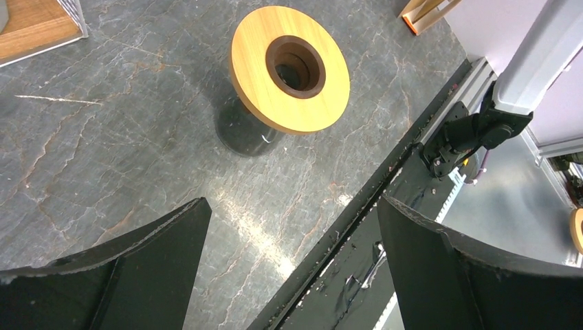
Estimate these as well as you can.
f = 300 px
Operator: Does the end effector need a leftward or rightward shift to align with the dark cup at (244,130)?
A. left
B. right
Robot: A.
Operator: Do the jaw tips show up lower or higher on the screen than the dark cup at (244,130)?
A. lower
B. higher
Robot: A.
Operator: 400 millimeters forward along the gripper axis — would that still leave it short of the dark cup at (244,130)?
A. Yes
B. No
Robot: B.
